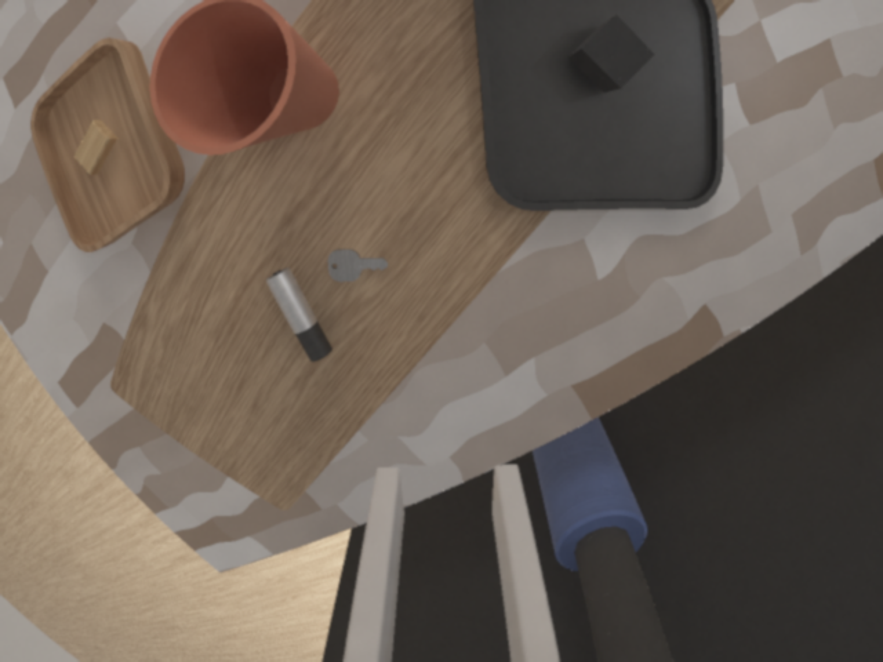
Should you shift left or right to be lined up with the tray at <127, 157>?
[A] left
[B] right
A
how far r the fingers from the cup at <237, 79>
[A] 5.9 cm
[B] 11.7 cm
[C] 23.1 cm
C
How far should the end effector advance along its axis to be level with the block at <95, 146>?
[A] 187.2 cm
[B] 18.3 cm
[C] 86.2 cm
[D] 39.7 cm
B
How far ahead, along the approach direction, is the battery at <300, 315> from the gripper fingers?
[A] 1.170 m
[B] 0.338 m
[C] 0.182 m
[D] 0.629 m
C
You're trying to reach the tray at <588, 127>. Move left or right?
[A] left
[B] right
B
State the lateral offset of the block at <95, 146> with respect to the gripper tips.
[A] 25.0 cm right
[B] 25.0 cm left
B
